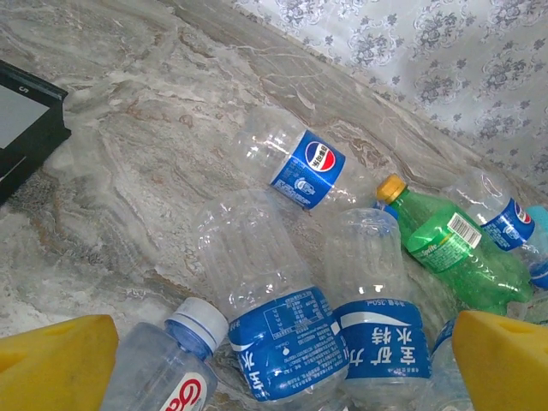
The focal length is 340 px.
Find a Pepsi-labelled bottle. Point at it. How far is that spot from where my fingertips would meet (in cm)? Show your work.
Where the fingertips would meet: pixel (282, 332), depth ≈ 9.3 cm
Pepsi-labelled bottle: pixel (288, 344), depth ≈ 17.6 cm
Ahead = object depth − fingertip depth = 17.6 − 9.3 = 8.3 cm
Right of the fingertips ≈ 0.4 cm
Down from the fingertips ≈ 3.8 cm
Distance = √(ahead² + right² + down²) = √(8.3² + 0.4² + 3.8²) = 9.1 cm
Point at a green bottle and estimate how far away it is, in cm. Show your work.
Position in the image: (442, 237)
Edges: (381, 184), (512, 300)
Size in the image = √((512 − 381)² + (300 − 184)²) = 175 px
Actual size ≈ 15.4 cm
Depth = focal length × actual size ÷ size in the image = 340 × 15.4 ÷ 175 = 29.9 cm
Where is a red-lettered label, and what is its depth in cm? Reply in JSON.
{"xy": [189, 396], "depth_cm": 15.5}
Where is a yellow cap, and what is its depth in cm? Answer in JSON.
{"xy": [392, 186], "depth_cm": 31.2}
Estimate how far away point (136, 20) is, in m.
0.355
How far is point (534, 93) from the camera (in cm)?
46.4
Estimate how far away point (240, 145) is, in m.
0.268
